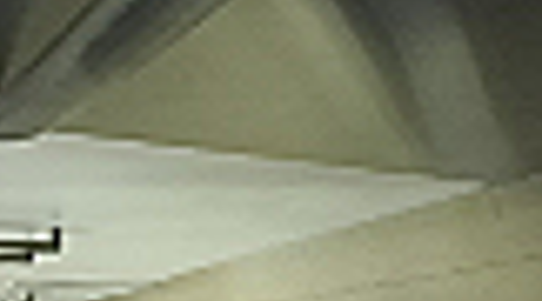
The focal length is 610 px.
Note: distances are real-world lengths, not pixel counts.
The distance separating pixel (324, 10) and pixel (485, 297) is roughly 72.9 centimeters.
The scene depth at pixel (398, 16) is 33.7 centimeters.
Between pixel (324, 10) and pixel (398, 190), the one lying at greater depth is pixel (398, 190).
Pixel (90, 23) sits 21.8 centimeters from the camera.
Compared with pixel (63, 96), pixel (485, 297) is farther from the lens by 64.7 centimeters.
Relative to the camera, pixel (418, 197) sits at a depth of 89.6 centimeters.
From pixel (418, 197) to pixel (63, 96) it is 70.8 centimeters.
